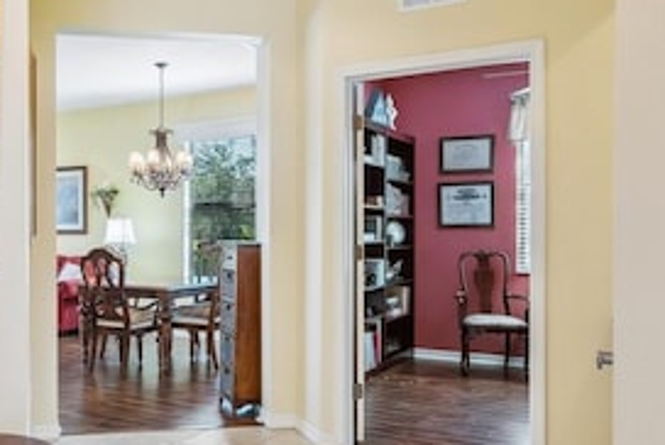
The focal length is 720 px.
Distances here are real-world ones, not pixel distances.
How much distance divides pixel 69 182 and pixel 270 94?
5.03m

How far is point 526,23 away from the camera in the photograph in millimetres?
3914

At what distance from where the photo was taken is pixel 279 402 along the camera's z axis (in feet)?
14.9

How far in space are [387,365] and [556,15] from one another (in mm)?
3727

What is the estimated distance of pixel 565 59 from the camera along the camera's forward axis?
3.85 metres

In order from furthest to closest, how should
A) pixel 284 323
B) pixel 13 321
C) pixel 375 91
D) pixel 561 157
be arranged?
pixel 375 91 → pixel 284 323 → pixel 561 157 → pixel 13 321

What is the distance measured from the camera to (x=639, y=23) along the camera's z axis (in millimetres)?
1307

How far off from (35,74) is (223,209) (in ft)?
14.5

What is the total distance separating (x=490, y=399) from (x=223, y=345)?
2049 mm

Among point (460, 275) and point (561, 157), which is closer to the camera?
point (561, 157)

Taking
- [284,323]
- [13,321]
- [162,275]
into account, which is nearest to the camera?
[13,321]

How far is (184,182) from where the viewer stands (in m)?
7.42

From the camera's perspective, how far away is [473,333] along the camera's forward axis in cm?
697

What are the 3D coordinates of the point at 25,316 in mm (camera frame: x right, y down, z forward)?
(-865, 268, 1906)

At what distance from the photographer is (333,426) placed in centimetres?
420

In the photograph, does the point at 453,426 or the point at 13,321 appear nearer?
the point at 13,321

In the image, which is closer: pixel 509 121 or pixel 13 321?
pixel 13 321

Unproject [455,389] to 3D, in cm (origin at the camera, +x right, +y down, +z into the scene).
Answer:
(89, 130, 592)

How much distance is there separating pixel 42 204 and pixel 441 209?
4.31m

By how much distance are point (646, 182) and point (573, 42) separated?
274cm

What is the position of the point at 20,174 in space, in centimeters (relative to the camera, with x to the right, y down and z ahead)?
(-88, -14, 190)

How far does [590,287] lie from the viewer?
3817mm

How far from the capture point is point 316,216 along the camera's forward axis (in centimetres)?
432
